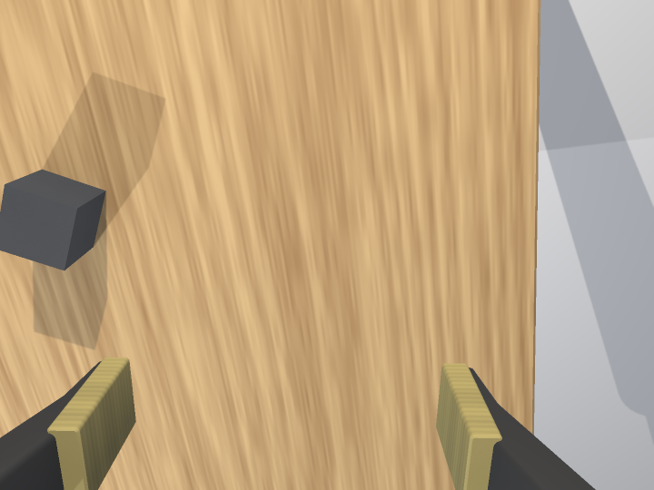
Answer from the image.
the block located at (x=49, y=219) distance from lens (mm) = 247
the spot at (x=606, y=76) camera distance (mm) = 1064
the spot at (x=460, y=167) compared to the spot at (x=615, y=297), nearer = spot at (x=460, y=167)
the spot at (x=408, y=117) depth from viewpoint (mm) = 264
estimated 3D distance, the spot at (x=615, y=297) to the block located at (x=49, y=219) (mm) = 1281
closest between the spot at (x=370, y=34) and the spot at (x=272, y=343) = spot at (x=370, y=34)
